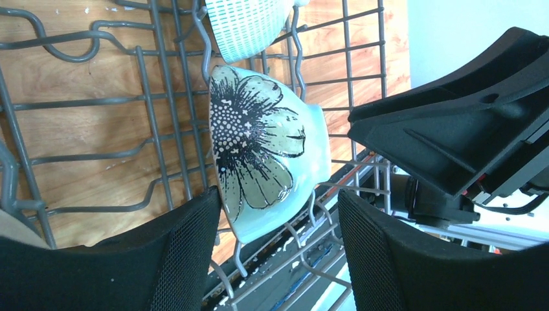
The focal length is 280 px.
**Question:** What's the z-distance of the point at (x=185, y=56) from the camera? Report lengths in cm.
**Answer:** Somewhere near 20.2cm.

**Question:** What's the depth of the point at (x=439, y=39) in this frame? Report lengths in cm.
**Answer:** Estimated at 60.1cm.

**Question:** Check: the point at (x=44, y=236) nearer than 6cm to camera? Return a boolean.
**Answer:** False

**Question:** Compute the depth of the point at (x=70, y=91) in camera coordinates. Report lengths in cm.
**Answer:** I'd say 15.8cm.

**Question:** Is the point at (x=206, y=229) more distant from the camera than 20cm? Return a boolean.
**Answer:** False

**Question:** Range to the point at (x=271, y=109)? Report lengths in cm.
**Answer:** Maybe 15.0cm.

